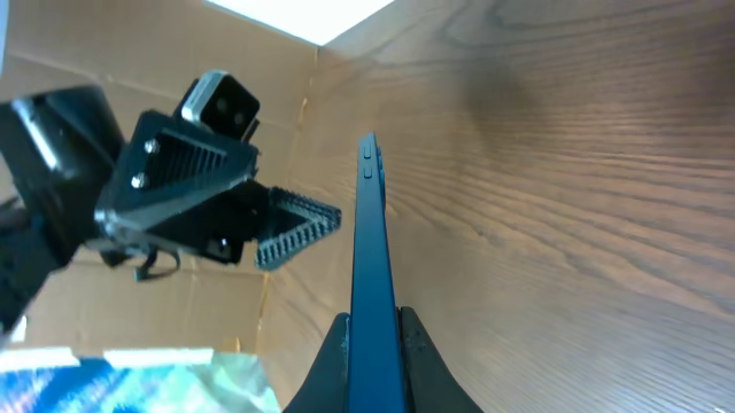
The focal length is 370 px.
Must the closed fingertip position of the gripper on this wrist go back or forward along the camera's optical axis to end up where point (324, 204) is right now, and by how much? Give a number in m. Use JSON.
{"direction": "forward", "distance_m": 0.178}

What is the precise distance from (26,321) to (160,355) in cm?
26.6

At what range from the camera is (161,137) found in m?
0.202

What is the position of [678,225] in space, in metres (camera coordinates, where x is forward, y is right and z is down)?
(0.233, 0.198, 0.013)

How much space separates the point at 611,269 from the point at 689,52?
0.500 feet

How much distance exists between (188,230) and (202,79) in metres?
0.110

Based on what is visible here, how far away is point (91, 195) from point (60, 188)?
0.018 meters

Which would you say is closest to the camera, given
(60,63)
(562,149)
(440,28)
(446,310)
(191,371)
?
(562,149)

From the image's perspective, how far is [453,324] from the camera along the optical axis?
385mm

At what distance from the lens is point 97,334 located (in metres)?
0.810

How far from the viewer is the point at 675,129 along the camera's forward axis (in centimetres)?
24.2

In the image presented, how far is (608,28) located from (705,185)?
147 millimetres

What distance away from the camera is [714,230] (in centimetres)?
21.8

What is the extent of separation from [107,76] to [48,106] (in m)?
0.611

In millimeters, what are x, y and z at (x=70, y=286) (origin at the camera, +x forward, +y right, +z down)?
(777, -618, 172)

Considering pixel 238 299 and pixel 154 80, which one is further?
pixel 238 299

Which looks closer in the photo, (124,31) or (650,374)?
(650,374)

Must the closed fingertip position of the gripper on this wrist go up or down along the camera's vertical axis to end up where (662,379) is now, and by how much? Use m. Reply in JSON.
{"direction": "down", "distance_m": 0.073}

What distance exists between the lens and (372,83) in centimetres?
63.4

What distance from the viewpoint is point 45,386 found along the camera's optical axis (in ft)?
2.597

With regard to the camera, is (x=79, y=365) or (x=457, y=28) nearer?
(x=457, y=28)

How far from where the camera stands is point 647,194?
251 millimetres

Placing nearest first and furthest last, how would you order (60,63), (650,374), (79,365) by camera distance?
1. (650,374)
2. (60,63)
3. (79,365)

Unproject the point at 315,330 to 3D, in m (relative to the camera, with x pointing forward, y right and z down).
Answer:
(0.666, -0.087, 0.226)

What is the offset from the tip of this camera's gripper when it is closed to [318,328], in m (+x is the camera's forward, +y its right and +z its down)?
(0.562, -0.080, 0.184)

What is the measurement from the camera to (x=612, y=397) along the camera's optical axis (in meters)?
0.248

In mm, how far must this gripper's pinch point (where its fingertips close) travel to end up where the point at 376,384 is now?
31
